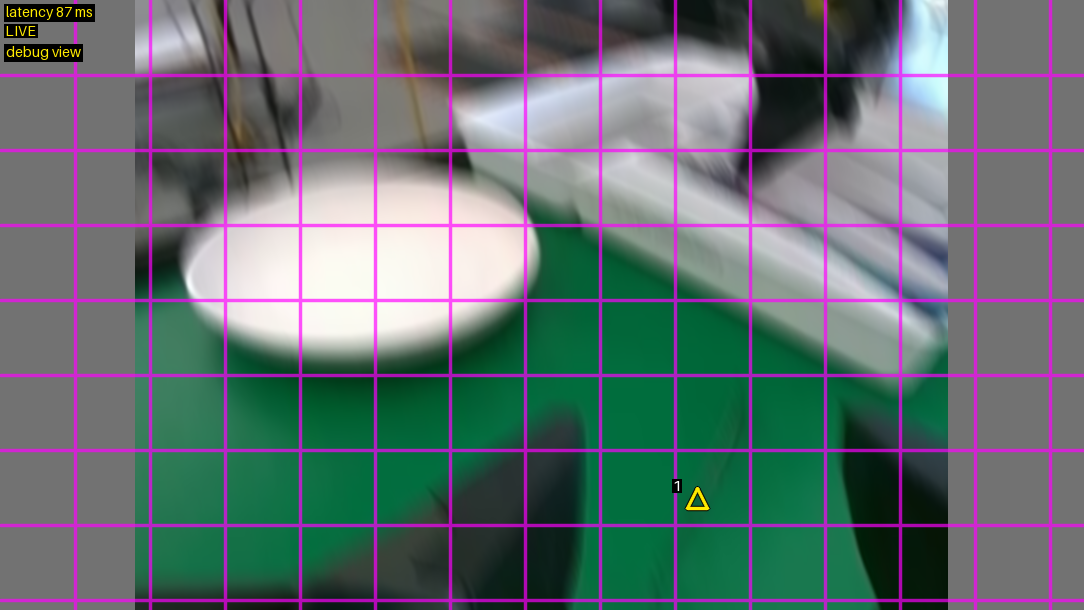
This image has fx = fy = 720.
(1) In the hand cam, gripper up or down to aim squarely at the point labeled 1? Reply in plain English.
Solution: In the gripper's camera frame, the direction toward the point labeled 1 is down.
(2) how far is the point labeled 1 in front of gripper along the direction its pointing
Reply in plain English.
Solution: The fingertips would draw even with the point labeled 1 after a forward move of 17.9 cm.
